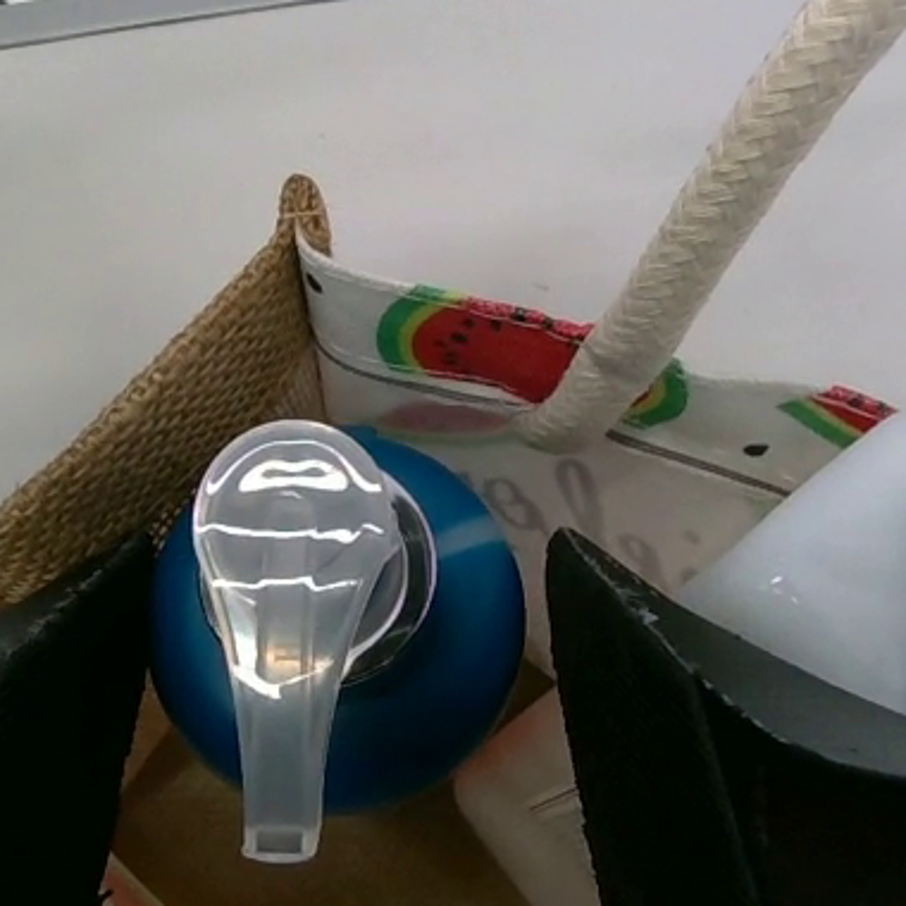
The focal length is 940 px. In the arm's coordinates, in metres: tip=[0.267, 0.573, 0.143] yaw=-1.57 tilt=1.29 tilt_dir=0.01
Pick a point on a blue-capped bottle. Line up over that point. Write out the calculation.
Blue-capped bottle: pixel (342, 606)
Where the gripper would land: (348, 551)
Error right in the image ≈ 0.001 m
Error up in the image ≈ -0.018 m
Image right, in the arm's axes = (cos(yaw), sin(yaw)) = (cos(-1.57), sin(-1.57)) = (0.001, -1.000)
Image up, in the arm's axes = (-sin(yaw), cos(yaw)) = (1.000, 0.001)
Move = error right · image right + error up · image up = 0.001 · (0.001, -1.000) + (-0.018) · (1.000, 0.001) = (-0.018, -0.001) m
Target = tip + move = (0.267, 0.573) + (-0.018, -0.001) = (0.249, 0.572) m
Length of the move = √((-0.018)² + (-0.001)²) = 0.018 m
Lined up before moving (within 0.02 m)? 0.018 < 0.02, so yes
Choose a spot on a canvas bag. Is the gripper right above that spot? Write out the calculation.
Canvas bag: pixel (406, 904)
Where the gripper would land: (348, 551)
Error right in the image ≈ 0.012 m
Error up in the image ≈ -0.057 m
Image right, in the arm's axes = (cos(yaw), sin(yaw)) = (cos(-1.57), sin(-1.57)) = (0.001, -1.000)
Image up, in the arm's axes = (-sin(yaw), cos(yaw)) = (1.000, 0.001)
Move = error right · image right + error up · image up = 0.012 · (0.001, -1.000) + (-0.057) · (1.000, 0.001) = (-0.057, -0.012) m
Target = tip + move = (0.267, 0.573) + (-0.057, -0.012) = (0.210, 0.561) m
Length of the move = √((-0.057)² + (-0.012)²) = 0.058 m
Lined up (within 0.02 m)? 0.058 ≥ 0.02, so no
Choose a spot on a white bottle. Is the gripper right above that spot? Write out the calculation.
White bottle: pixel (518, 797)
Where the gripper would land: (348, 551)
Error right in the image ≈ 0.041 m
Error up in the image ≈ -0.032 m
Image right, in the arm's axes = (cos(yaw), sin(yaw)) = (cos(-1.57), sin(-1.57)) = (0.001, -1.000)
Image up, in the arm's axes = (-sin(yaw), cos(yaw)) = (1.000, 0.001)
Move = error right · image right + error up · image up = 0.041 · (0.001, -1.000) + (-0.032) · (1.000, 0.001) = (-0.032, -0.041) m
Target = tip + move = (0.267, 0.573) + (-0.032, -0.041) = (0.235, 0.532) m
Length of the move = √((-0.032)² + (-0.041)²) = 0.052 m
Lined up (within 0.02 m)? 0.052 ≥ 0.02, so no
